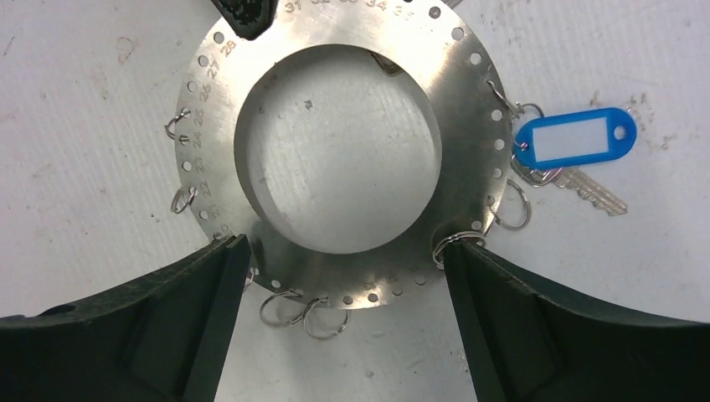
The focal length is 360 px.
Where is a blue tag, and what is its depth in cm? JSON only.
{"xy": [588, 137], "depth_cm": 15.2}
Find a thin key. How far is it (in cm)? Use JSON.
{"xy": [573, 179], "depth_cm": 15.6}
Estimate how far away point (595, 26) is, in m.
0.15
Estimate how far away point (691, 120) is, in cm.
14.8
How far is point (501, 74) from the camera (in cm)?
15.5
